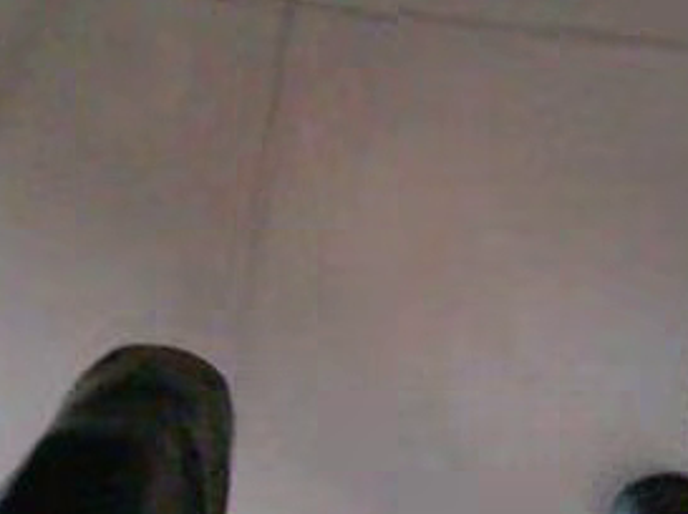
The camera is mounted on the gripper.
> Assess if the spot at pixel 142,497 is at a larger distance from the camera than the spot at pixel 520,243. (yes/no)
No.
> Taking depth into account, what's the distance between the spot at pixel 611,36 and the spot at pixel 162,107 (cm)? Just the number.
27.1
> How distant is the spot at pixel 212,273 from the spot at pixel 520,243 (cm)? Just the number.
18.6
